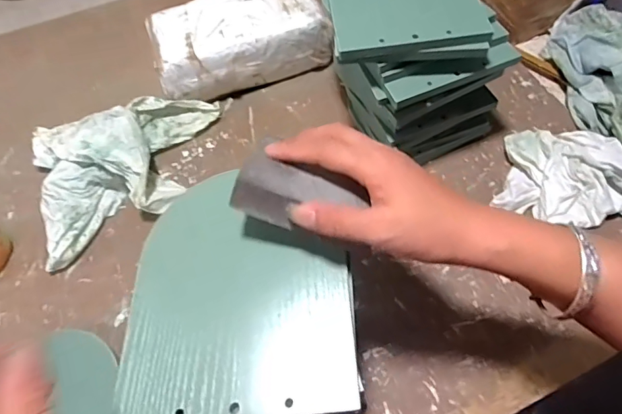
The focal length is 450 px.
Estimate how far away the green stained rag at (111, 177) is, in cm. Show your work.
Opposite edges: (35, 128), (208, 127)
Physical size ≈ 21.7 cm
Apparent size = √((208 - 35)² + (128 - 127)²) = 173 px
Distance = focal length × physical size / apparent size = 450 × 21.7 / 173 = 56.4 cm
